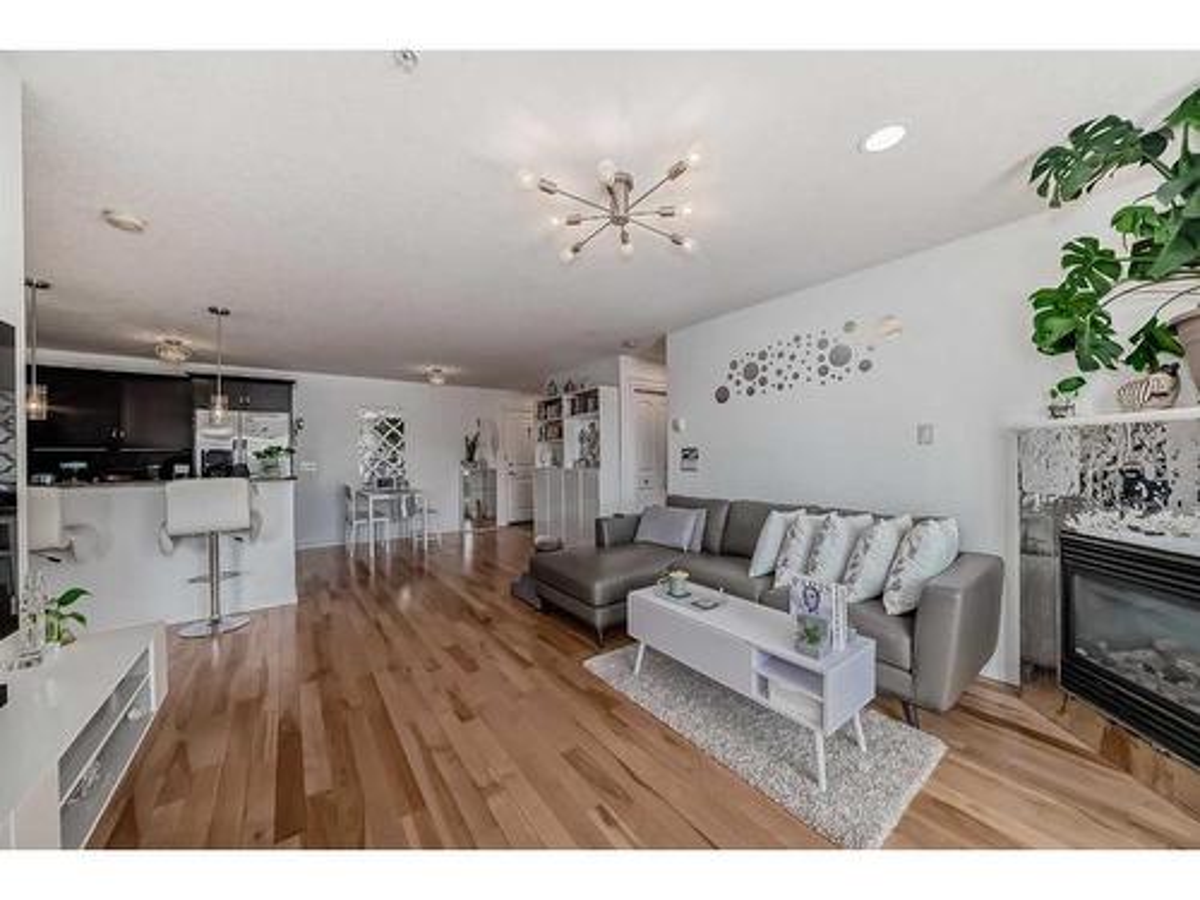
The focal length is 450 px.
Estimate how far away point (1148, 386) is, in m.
1.776
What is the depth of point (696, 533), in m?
3.487
